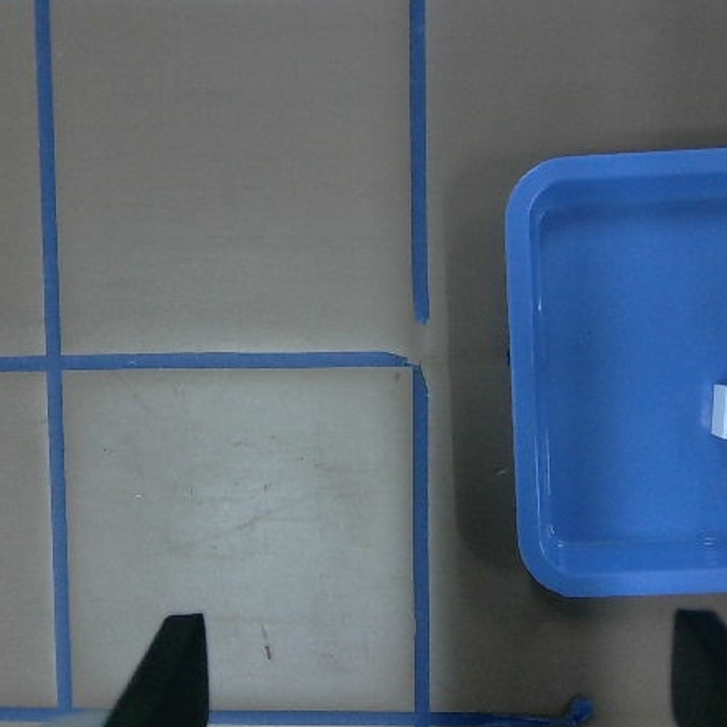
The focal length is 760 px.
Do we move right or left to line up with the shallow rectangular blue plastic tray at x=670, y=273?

right

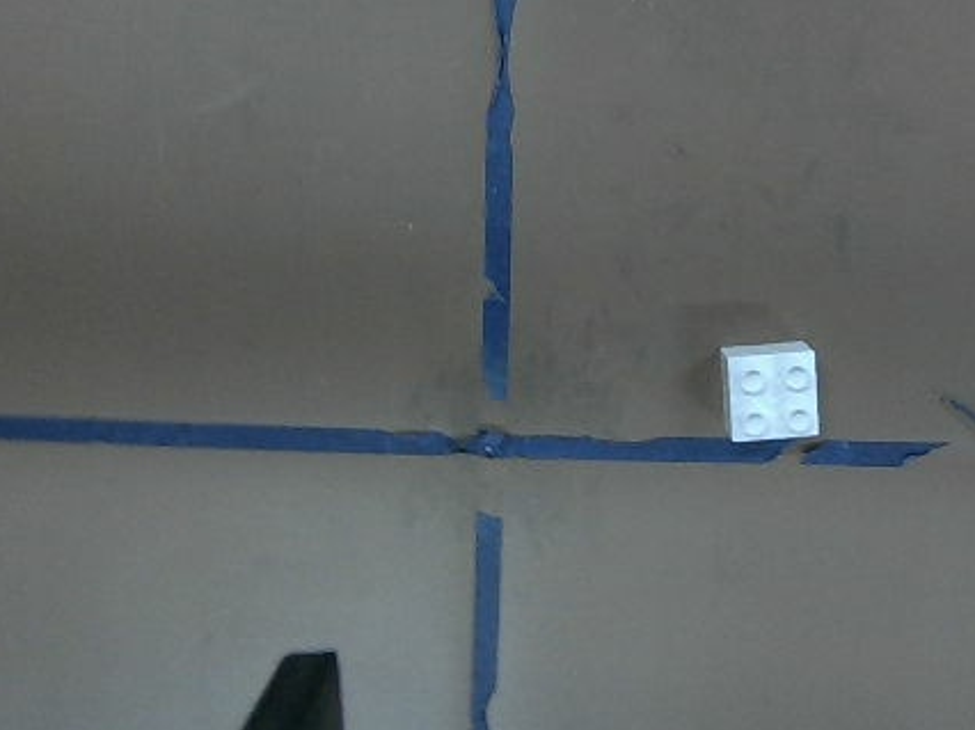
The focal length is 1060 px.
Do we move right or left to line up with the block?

right

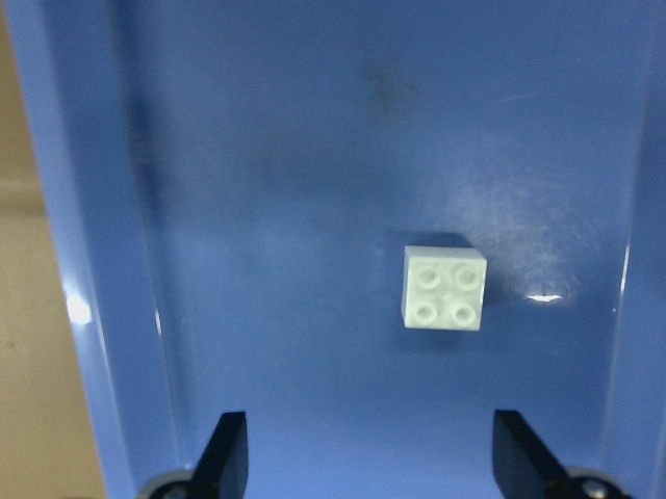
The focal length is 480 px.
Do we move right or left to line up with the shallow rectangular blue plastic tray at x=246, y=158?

left

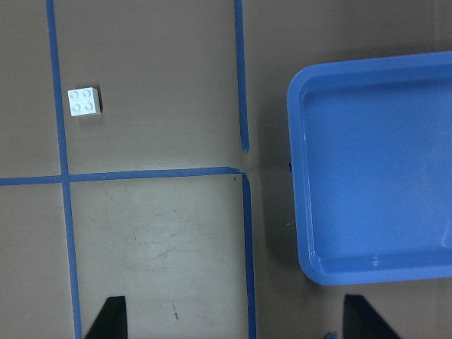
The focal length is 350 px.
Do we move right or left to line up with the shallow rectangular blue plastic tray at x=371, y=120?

right

